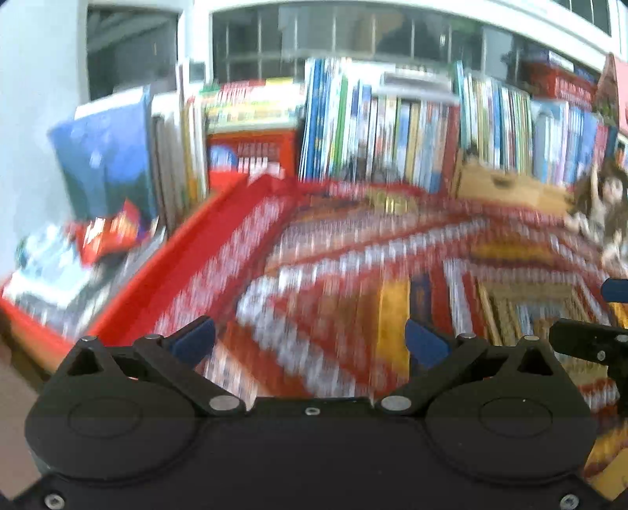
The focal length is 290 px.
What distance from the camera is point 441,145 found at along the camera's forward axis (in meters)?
0.62

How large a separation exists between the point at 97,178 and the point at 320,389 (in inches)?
18.25

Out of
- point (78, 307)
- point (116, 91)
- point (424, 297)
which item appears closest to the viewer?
point (78, 307)

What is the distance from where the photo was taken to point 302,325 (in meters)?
0.33

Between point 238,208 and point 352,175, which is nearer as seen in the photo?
point 238,208

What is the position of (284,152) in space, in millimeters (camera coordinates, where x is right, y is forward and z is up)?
(-61, 627, 211)

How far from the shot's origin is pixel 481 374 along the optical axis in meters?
0.08

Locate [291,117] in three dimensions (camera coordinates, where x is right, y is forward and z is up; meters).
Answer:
(-0.045, 0.585, 0.279)

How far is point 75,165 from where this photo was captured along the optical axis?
1.212 ft

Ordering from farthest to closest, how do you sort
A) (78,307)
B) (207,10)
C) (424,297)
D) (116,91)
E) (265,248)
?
(207,10) > (116,91) > (265,248) > (424,297) > (78,307)

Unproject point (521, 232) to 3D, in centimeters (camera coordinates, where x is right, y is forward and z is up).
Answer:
(45.8, 52.1, 3.3)

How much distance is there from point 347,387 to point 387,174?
52.8cm

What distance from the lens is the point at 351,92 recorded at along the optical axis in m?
0.58

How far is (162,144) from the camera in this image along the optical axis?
17.48 inches

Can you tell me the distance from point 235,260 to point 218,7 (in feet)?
2.66

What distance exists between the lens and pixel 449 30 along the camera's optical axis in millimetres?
640

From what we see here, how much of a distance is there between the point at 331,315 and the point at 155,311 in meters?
0.21

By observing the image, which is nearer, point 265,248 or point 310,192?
point 265,248

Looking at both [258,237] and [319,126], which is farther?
[319,126]

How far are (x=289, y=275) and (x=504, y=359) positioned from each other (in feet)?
1.10

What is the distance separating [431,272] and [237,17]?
0.96 metres

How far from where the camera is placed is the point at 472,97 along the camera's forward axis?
0.56 m

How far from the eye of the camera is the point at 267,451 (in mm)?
45
